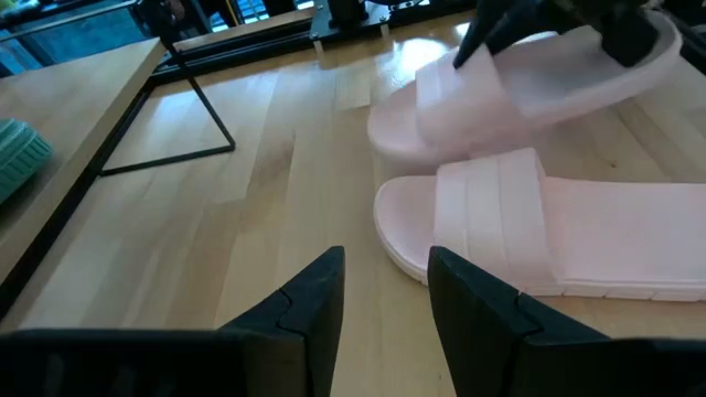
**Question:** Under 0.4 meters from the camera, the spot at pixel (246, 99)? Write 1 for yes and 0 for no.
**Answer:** 0

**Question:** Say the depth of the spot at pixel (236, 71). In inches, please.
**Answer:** About 24.6 inches.

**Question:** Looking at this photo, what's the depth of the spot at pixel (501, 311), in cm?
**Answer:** The spot at pixel (501, 311) sits about 6.6 centimeters away.

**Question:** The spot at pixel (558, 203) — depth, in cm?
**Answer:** 26.7 centimeters, roughly.

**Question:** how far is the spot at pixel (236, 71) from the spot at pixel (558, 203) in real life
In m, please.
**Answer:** About 0.560 meters.

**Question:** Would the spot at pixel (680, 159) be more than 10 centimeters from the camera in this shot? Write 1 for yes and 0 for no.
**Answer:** 1

